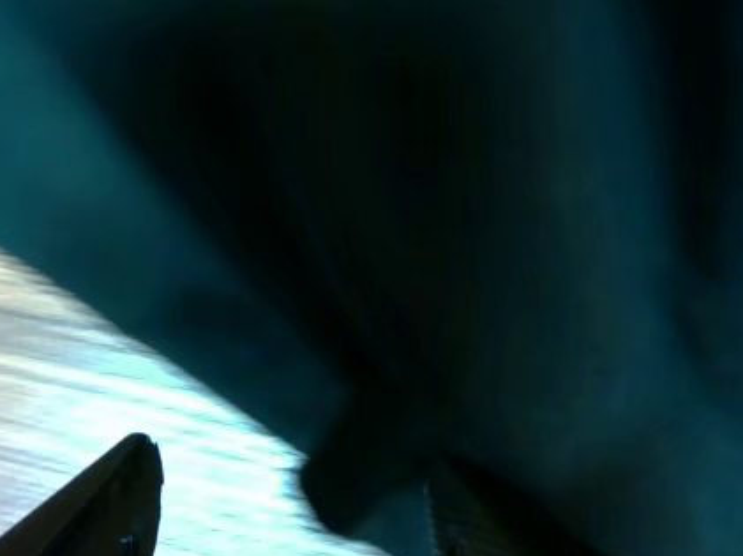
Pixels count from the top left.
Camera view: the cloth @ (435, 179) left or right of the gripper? right
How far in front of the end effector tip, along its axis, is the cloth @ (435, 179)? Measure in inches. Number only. 1.7
